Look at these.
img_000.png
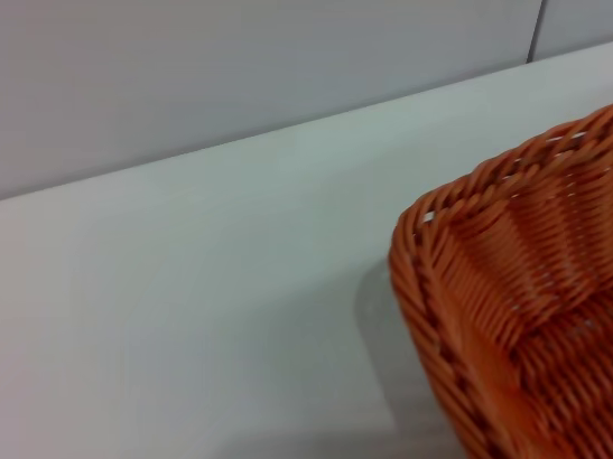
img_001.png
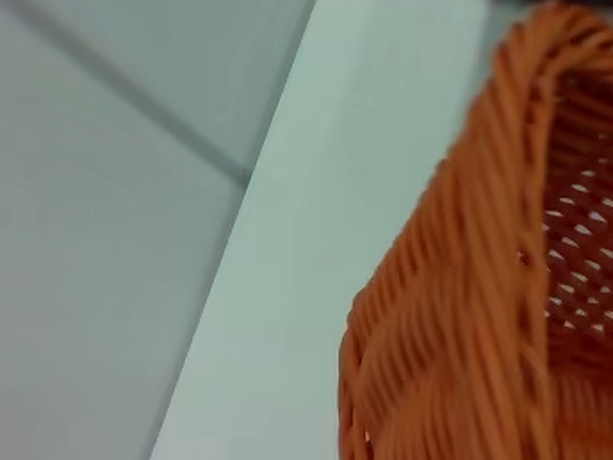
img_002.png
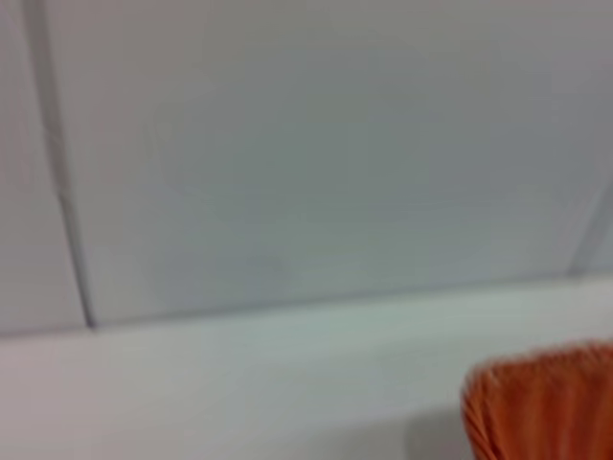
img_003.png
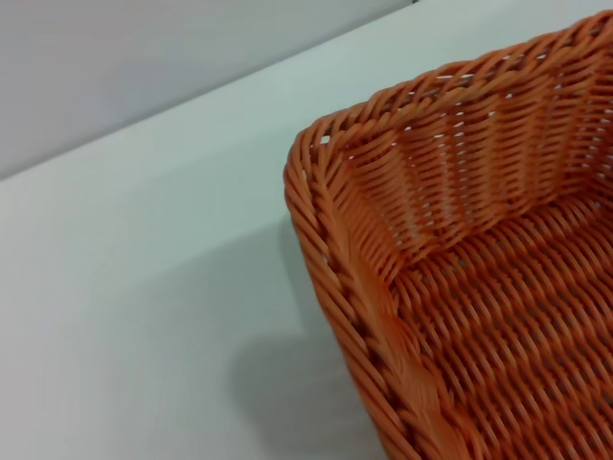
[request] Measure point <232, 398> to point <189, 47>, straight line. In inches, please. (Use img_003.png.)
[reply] 9.1
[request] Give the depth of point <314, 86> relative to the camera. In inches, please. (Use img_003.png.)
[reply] 15.5
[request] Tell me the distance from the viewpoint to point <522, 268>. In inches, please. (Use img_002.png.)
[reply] 22.7
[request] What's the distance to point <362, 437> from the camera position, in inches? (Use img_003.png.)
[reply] 10.7
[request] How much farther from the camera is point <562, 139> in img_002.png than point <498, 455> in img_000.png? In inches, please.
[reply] 10.8
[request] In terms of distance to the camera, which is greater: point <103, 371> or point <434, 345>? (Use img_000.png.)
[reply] point <103, 371>
